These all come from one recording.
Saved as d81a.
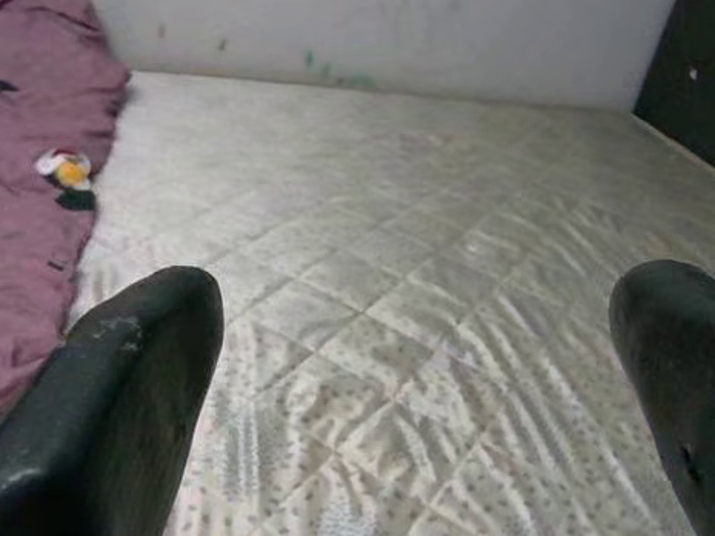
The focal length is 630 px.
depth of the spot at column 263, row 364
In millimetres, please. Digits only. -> 634
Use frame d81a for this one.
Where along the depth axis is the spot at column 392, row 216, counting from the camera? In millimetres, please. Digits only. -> 928
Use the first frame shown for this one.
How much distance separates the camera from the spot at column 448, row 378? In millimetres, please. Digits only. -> 659
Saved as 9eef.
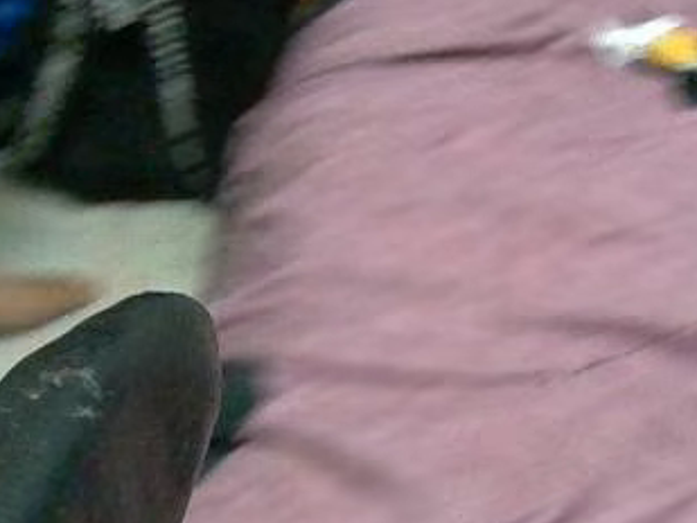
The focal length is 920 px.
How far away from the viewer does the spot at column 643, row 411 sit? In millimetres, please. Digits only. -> 387
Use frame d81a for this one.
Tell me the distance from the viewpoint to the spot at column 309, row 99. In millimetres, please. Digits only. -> 1277
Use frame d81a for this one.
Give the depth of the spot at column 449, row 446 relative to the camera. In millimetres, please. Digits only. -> 582
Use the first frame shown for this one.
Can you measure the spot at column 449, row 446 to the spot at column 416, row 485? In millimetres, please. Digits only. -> 57
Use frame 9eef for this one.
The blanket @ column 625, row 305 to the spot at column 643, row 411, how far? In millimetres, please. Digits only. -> 67
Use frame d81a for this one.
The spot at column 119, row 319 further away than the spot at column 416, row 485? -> No
